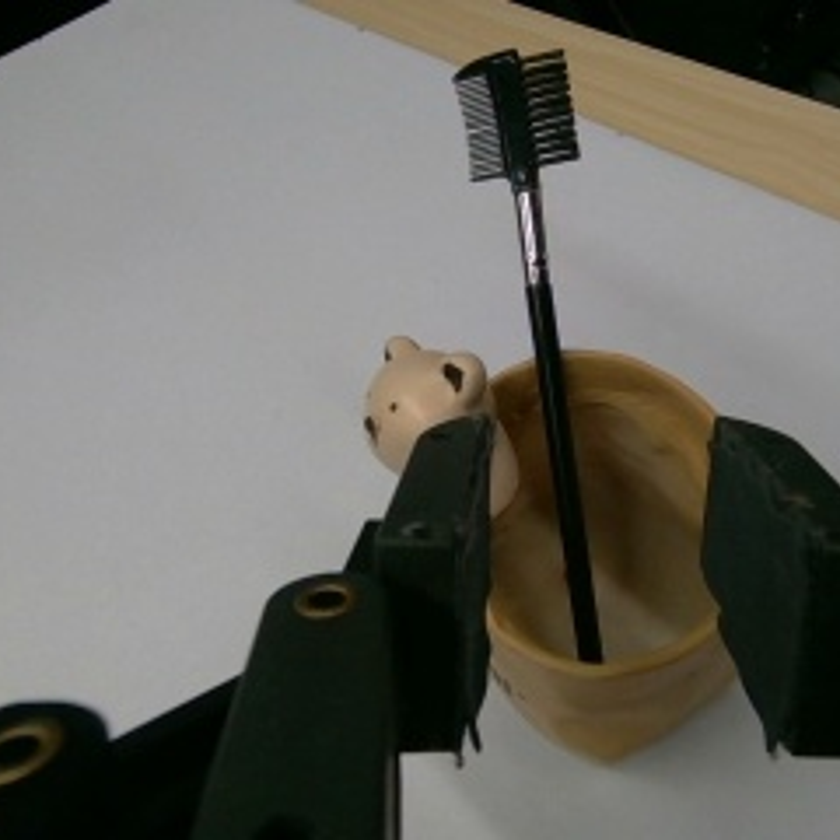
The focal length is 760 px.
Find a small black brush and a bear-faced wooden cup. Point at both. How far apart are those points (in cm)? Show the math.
Small black brush: at (512, 89), depth ≈ 14.4 cm
Bear-faced wooden cup: at (603, 708), depth ≈ 15.1 cm
Offset in the image plane ≈ 12.2 cm
Depth offset = 15.1 - 14.4 = 0.7 cm
Total distance = √(offset in the image plane² + depth offset²) = √(12.2² + 0.7²) = 12.2 cm
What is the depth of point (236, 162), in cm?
38.6
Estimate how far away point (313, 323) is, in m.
0.309
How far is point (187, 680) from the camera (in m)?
0.224
